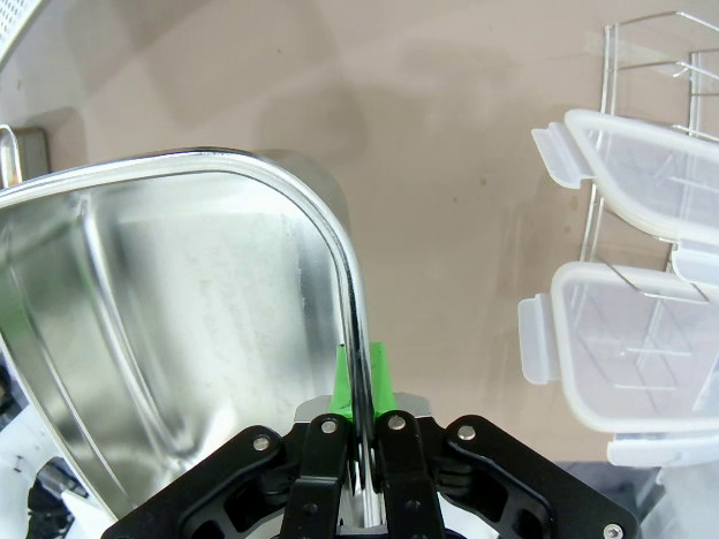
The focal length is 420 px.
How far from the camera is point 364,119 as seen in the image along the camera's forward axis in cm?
31.8

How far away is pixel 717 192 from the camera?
0.276 meters

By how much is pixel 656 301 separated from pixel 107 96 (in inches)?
22.22

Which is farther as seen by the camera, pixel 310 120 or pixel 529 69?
pixel 310 120

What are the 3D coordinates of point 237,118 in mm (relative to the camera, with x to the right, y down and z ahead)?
(-103, -129, 332)

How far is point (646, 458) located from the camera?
201 millimetres

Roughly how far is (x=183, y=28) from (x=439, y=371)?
0.398 metres

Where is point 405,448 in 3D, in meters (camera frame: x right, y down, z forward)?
(0.011, 0.044, 0.096)

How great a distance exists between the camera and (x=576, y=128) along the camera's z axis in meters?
0.228

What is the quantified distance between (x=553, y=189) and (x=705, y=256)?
168mm

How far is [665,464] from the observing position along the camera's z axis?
198 mm

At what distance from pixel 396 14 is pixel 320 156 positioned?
0.131 metres

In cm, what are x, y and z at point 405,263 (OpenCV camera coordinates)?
(3.9, -0.5, 35.7)

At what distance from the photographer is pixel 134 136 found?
0.351 meters

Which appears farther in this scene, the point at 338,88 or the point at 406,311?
the point at 406,311

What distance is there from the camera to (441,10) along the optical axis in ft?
0.904

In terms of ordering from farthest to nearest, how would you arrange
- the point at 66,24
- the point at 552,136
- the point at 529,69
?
the point at 66,24, the point at 529,69, the point at 552,136

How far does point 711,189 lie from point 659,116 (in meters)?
0.086

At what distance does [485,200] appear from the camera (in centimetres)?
32.7

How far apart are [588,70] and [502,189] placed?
124 millimetres

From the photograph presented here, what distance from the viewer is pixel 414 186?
13.06 inches

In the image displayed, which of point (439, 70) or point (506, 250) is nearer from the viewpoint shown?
point (439, 70)

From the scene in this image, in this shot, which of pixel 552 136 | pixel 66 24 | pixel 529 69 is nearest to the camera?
pixel 552 136
